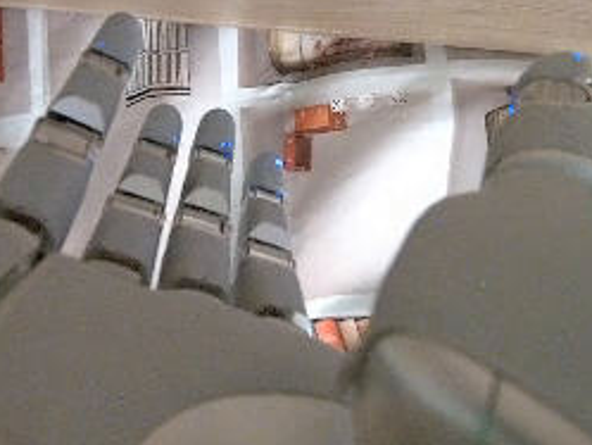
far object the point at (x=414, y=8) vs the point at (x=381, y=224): The point at (x=381, y=224).
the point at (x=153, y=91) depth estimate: 18.4 inches.
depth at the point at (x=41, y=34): 17.6 inches.
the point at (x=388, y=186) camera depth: 19.1 inches.
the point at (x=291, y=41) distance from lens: 18.9 inches.
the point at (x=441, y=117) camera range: 18.8 inches.
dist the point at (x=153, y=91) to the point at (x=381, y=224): 9.4 inches.
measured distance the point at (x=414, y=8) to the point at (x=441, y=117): 4.4 inches.
